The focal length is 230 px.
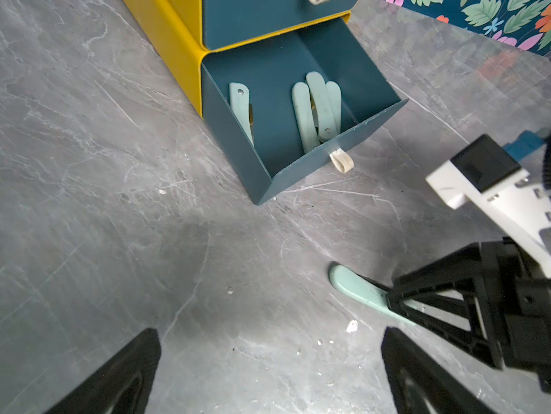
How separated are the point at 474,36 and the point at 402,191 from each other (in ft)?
1.551

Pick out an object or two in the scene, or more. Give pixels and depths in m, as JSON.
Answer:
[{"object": "open bottom drawer", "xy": [275, 81], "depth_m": 0.288}]

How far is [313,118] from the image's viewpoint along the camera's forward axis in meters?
0.281

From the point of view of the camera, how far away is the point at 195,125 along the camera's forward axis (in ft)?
0.801

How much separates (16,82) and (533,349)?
433 millimetres

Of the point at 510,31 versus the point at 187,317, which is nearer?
the point at 187,317

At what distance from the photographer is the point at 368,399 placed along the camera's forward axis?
199 millimetres

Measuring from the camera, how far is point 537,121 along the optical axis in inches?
17.83

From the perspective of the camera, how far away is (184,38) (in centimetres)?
18.2

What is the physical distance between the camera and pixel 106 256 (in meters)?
0.183

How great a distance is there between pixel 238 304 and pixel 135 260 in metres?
0.091

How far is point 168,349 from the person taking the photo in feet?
0.571

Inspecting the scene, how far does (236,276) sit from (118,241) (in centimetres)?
10.0

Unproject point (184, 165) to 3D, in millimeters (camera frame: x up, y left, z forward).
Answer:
(37, 89, 226)

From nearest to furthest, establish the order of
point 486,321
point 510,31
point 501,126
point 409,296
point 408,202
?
point 486,321 < point 409,296 < point 408,202 < point 501,126 < point 510,31

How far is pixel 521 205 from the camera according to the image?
6.08 inches

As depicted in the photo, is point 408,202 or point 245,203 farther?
point 408,202

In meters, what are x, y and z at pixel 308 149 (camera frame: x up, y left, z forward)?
(0.061, -0.038, 0.263)
